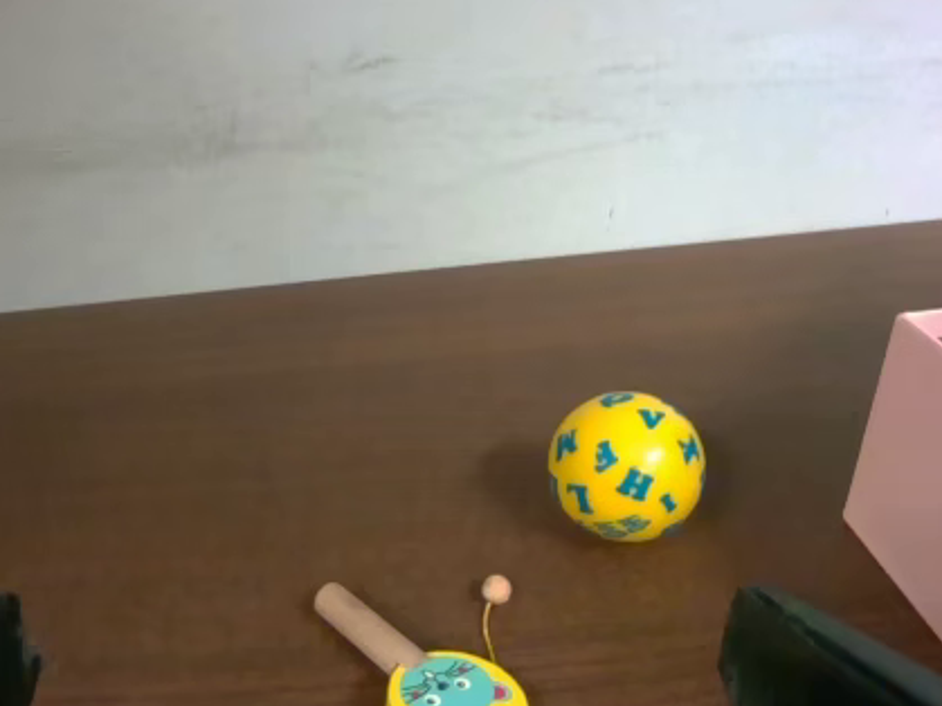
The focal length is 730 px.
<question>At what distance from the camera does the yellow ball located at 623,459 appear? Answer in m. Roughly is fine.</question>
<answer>0.31 meters</answer>
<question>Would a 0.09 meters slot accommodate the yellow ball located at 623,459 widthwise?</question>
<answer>Yes</answer>
